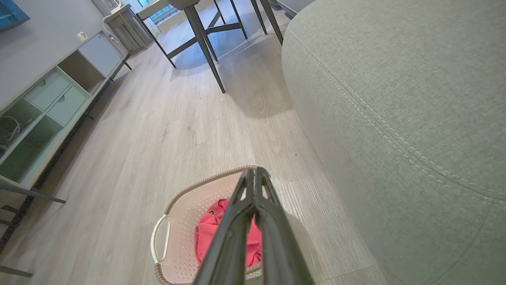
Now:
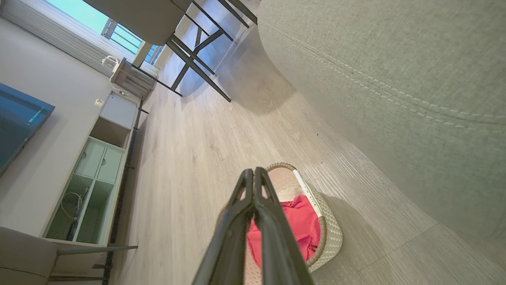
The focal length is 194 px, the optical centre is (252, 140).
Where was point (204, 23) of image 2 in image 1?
[225, 10]
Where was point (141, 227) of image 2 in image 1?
[78, 182]
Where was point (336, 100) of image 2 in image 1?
[338, 126]
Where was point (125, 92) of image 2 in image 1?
[115, 38]
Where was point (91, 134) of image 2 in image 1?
[60, 65]
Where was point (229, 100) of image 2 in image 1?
[223, 91]
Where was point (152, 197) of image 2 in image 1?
[102, 156]
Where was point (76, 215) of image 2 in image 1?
[6, 144]
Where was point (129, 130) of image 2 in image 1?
[104, 77]
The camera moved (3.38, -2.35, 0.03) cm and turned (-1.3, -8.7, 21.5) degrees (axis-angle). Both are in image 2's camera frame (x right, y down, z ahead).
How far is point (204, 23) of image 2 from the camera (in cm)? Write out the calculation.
In image 1: (225, 10)
Lens distortion: small
Without the rotation = (225, 10) rotated by (1.3, 8.7, -21.5) degrees = (208, 21)
Parallax in x = 208 - 204 = 4 px, too small to triangulate
Depth by eye ~ 209.1 cm
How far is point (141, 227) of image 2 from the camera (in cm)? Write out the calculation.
In image 1: (78, 182)
Lens distortion: too large to triangulate
Depth by eye ~ 131.7 cm
